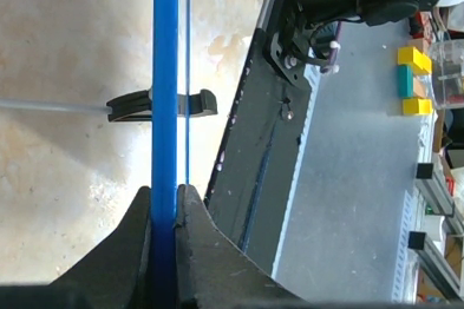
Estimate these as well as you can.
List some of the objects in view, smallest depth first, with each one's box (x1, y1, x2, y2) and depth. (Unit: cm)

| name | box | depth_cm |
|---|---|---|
| yellow block | [398, 46, 432, 75] | 80.8 |
| teal block | [397, 65, 414, 99] | 81.2 |
| yellow block | [403, 98, 433, 116] | 81.7 |

